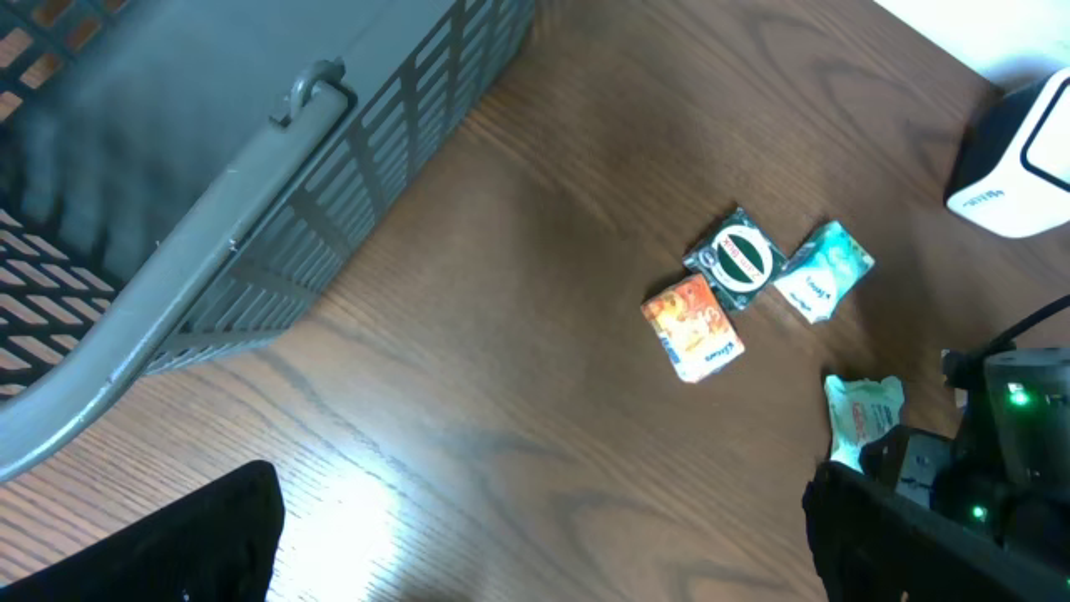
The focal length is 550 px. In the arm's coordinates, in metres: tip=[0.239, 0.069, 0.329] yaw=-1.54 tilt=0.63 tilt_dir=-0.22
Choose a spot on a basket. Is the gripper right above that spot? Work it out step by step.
Basket: at (179, 239)
Going straight down, the gripper lands at: (463, 407)
Error right in the picture ≈ -0.100 m
Error up in the picture ≈ 0.063 m
Picture right, in the arm's axes = (cos(yaw), sin(yaw)) = (cos(-1.54), sin(-1.54)) = (0.031, -1.000)
Picture up, in the arm's axes = (-sin(yaw), cos(yaw)) = (1.000, 0.031)
Move = error right × picture right + error up × picture up = -0.100 × (0.031, -1.000) + 0.063 × (1.000, 0.031) = (0.060, 0.102) m
Goal = tip + move = (0.239, 0.069) + (0.060, 0.102) = (0.299, 0.171) m
Distance to move = √(0.060² + 0.102²) = 0.118 m
Lined up (within 0.02 m)? 0.118 ≥ 0.02, so no
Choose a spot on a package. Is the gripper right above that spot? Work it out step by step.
Package: at (686, 316)
Going straight down, the gripper lands at: (463, 407)
Error right in the picture ≈ 0.171 m
Error up in the picture ≈ 0.072 m
Picture right, in the arm's axes = (cos(yaw), sin(yaw)) = (cos(-1.54), sin(-1.54)) = (0.031, -1.000)
Picture up, in the arm's axes = (-sin(yaw), cos(yaw)) = (1.000, 0.031)
Move = error right × picture right + error up × picture up = 0.171 × (0.031, -1.000) + 0.072 × (1.000, 0.031) = (0.077, -0.169) m
Goal = tip + move = (0.239, 0.069) + (0.077, -0.169) = (0.316, -0.100) m
Distance to move = √(0.077² + (-0.169)²) = 0.186 m
Lined up (within 0.02 m)? 0.186 ≥ 0.02, so no
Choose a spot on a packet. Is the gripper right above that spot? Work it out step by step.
Packet: at (830, 265)
Going straight down, the gripper lands at: (463, 407)
Error right in the picture ≈ 0.299 m
Error up in the picture ≈ 0.118 m
Picture right, in the arm's axes = (cos(yaw), sin(yaw)) = (cos(-1.54), sin(-1.54)) = (0.031, -1.000)
Picture up, in the arm's axes = (-sin(yaw), cos(yaw)) = (1.000, 0.031)
Move = error right × picture right + error up × picture up = 0.299 × (0.031, -1.000) + 0.118 × (1.000, 0.031) = (0.127, -0.295) m
Goal = tip + move = (0.239, 0.069) + (0.127, -0.295) = (0.366, -0.226) m
Distance to move = √(0.127² + (-0.295)²) = 0.321 m
Lined up (within 0.02 m)? 0.321 ≥ 0.02, so no
